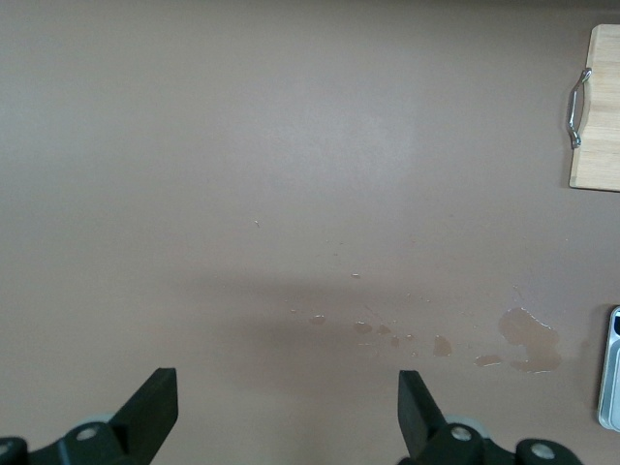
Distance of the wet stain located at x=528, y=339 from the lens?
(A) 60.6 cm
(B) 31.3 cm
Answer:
A
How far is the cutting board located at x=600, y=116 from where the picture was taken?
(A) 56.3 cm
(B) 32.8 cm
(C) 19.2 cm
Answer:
A
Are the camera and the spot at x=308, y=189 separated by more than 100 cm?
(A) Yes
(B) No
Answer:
B
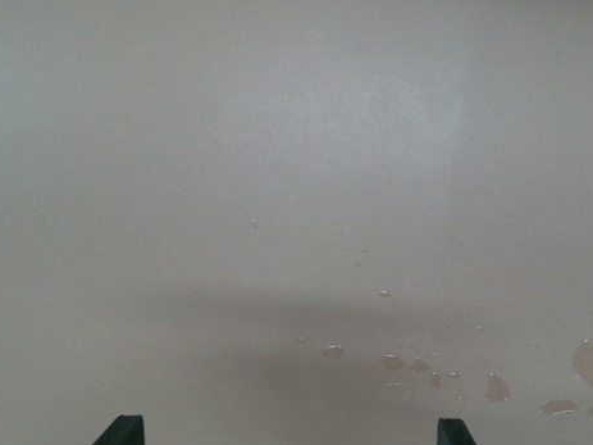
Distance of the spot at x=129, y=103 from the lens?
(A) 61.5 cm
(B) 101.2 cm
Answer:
A
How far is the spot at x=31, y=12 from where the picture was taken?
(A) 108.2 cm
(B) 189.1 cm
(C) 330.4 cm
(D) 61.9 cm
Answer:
D
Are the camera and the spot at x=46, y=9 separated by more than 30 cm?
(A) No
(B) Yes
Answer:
B
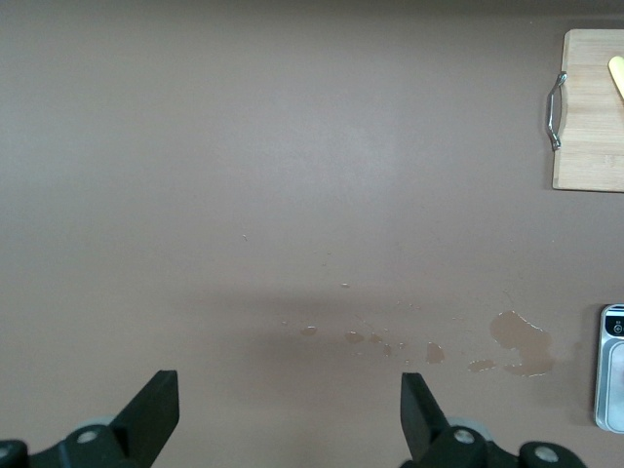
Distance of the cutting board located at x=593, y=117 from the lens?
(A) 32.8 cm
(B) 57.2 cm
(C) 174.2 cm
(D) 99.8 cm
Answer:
B
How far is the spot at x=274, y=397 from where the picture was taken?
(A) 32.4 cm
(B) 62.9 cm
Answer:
B
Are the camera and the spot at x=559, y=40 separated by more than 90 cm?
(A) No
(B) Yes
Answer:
A
